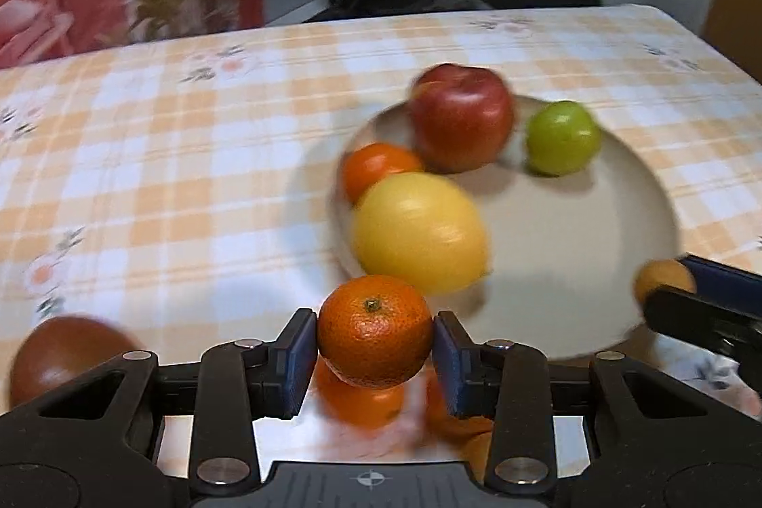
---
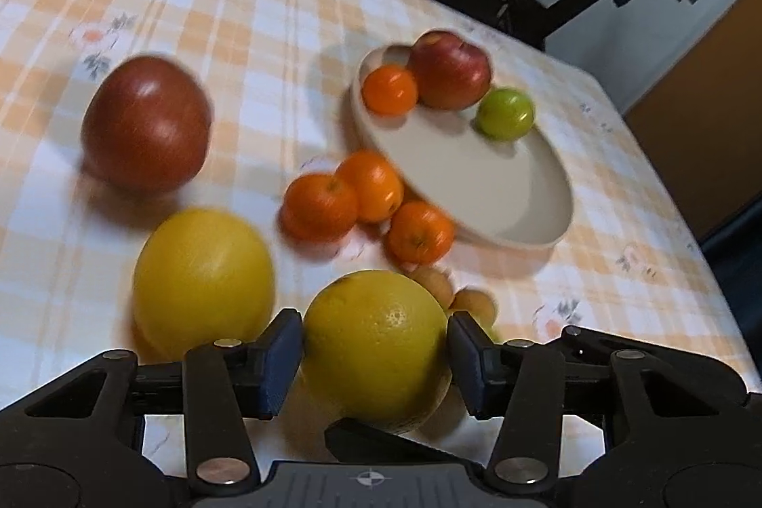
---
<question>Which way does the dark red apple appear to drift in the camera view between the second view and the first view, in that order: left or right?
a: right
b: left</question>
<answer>a</answer>
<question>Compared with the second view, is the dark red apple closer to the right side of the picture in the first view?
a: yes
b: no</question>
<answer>a</answer>
